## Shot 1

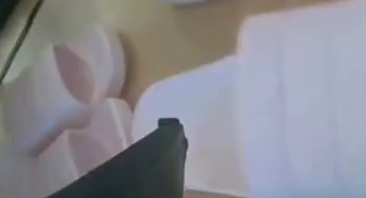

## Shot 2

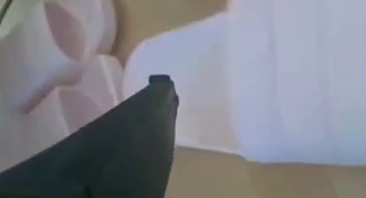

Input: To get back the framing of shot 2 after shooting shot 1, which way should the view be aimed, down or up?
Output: down
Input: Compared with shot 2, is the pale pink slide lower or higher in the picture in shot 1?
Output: lower
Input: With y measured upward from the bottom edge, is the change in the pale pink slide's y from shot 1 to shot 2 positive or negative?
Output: positive
